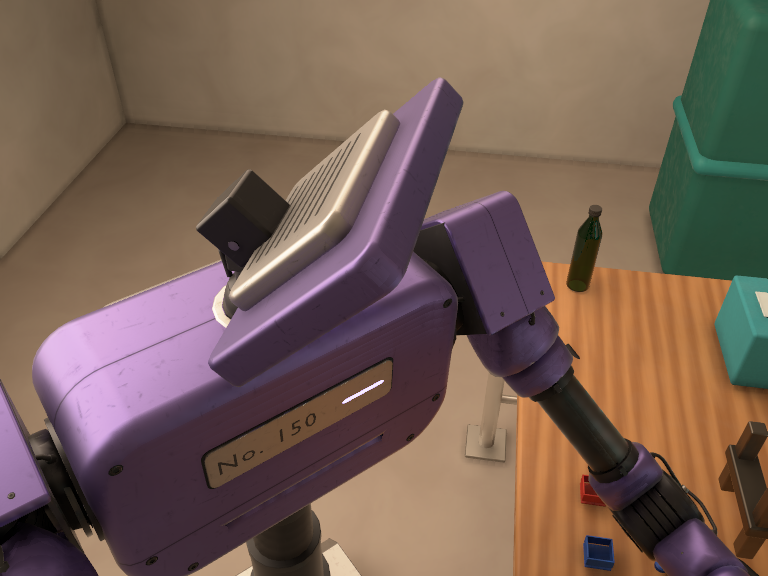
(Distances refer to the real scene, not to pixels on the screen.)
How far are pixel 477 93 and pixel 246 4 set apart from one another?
130.1cm

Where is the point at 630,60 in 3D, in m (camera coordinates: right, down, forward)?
(1.244, -1.148, 3.601)

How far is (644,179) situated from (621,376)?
2.42m

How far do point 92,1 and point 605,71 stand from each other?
8.968 feet

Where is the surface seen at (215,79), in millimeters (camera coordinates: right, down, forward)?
(-953, -1179, 4035)

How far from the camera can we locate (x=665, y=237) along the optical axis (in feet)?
10.51

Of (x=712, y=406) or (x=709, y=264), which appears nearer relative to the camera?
(x=712, y=406)

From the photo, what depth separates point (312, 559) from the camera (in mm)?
1219

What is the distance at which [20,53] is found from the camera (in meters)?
3.29

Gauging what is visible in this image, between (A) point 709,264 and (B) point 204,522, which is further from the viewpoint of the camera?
(A) point 709,264

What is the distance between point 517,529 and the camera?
142.5 centimetres

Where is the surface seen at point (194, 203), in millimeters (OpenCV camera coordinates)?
(-972, -433, 3661)

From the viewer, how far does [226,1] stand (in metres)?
3.73

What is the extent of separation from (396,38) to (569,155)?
3.787 feet

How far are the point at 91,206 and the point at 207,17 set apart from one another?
1178 mm

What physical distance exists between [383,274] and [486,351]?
1.894ft

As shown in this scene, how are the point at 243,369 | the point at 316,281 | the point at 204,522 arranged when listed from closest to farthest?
the point at 316,281, the point at 243,369, the point at 204,522

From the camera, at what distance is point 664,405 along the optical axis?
1.67 meters

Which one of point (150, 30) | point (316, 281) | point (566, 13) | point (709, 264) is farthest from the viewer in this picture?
point (150, 30)

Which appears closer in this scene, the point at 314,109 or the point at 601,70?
the point at 601,70

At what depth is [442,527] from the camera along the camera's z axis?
227.4cm

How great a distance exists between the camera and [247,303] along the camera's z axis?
0.69 m

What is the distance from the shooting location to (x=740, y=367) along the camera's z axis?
1.67m
